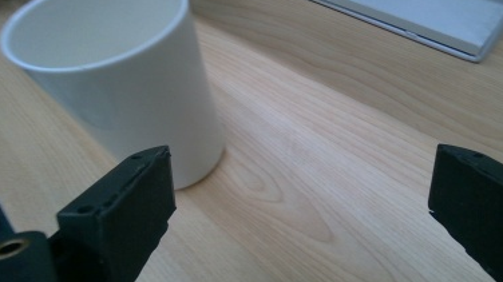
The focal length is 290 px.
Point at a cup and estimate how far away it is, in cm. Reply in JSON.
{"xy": [99, 38], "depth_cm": 14.8}
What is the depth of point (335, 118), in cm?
21.3
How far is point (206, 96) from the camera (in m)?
0.15
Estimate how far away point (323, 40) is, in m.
0.27
